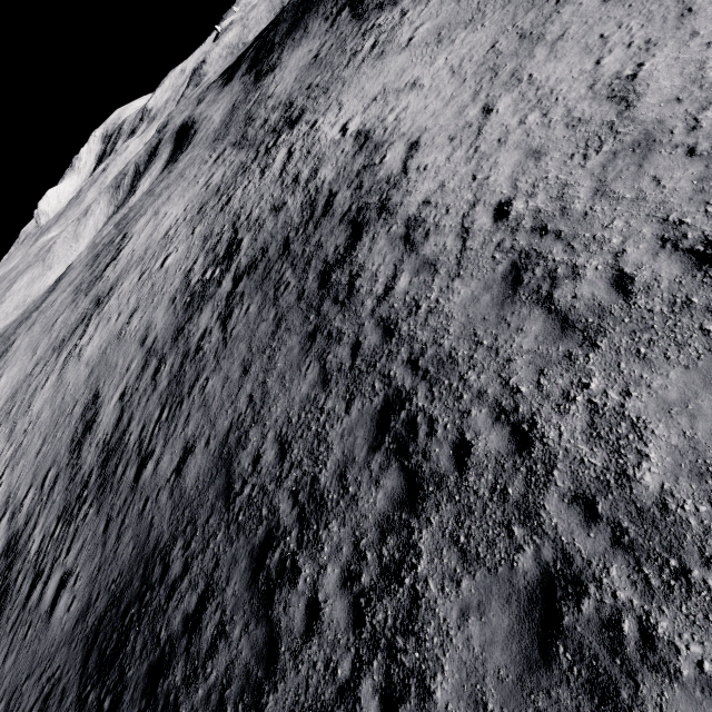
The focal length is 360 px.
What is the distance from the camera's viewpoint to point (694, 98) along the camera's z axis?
7656 mm

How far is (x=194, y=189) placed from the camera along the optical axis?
3366cm

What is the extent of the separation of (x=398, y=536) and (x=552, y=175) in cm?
898

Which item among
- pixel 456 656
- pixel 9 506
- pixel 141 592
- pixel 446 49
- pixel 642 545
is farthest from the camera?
pixel 9 506

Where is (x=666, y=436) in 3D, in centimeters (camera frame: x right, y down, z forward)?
(425, 110, 486)

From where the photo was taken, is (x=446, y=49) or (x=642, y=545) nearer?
(x=642, y=545)

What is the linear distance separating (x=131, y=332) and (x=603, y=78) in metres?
24.5

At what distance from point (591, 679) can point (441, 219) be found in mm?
9789

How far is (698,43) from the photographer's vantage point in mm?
8500

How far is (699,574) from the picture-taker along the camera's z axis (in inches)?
160

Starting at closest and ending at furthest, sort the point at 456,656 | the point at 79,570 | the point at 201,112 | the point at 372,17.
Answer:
the point at 456,656
the point at 79,570
the point at 372,17
the point at 201,112

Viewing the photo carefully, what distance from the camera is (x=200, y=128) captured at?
6028 centimetres

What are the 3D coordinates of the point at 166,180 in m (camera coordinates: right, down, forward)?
(-26.47, -24.46, 49.69)

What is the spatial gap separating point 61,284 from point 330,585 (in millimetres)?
60500

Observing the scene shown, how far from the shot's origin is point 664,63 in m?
8.74

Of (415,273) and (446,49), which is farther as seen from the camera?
(446,49)

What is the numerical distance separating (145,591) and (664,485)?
12625 mm

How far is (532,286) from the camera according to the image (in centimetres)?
733

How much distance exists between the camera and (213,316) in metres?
16.2

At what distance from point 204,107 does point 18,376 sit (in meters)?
72.2

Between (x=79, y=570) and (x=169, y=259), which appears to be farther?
(x=169, y=259)

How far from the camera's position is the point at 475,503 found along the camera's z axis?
5.89 meters

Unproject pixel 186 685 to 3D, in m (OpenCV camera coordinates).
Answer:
(-3.71, 7.21, 7.78)
